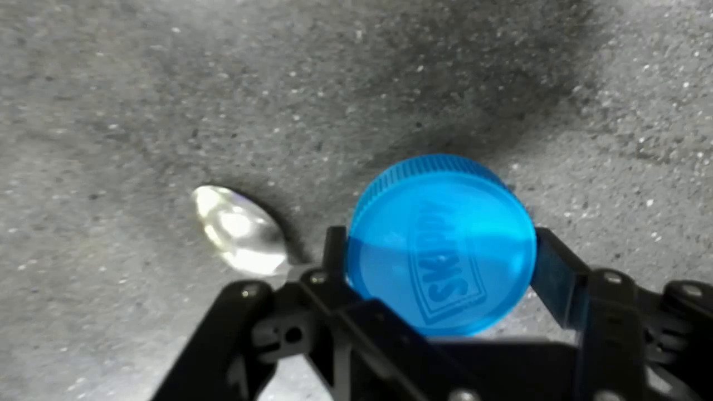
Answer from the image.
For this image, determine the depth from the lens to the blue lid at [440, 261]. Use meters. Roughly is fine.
0.15 meters
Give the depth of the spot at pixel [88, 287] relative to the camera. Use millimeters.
229 millimeters
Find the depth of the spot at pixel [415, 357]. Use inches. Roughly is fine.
3 inches
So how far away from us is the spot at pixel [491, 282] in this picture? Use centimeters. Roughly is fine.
15 centimeters
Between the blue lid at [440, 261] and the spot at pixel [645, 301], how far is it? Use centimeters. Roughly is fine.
6 centimeters
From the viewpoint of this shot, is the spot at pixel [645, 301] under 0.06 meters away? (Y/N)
N
